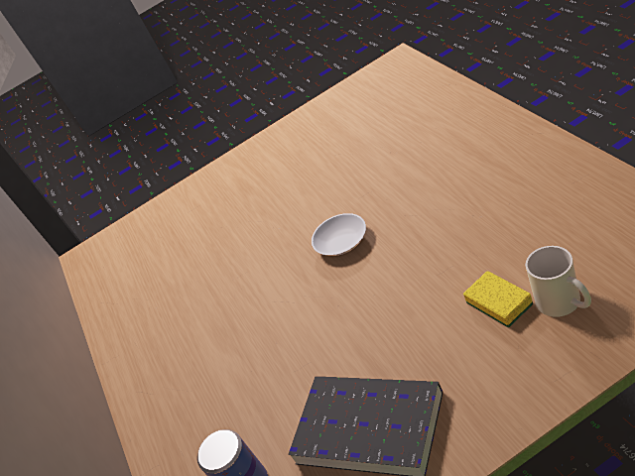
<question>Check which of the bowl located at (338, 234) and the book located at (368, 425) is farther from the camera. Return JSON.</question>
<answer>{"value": "bowl"}</answer>
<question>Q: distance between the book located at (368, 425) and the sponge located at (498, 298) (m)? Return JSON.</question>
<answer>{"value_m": 0.31}</answer>
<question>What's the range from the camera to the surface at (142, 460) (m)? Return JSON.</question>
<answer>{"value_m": 1.32}</answer>
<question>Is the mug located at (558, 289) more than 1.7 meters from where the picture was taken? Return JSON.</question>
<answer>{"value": false}</answer>
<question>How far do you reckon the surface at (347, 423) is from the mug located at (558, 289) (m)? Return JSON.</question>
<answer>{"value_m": 0.39}</answer>
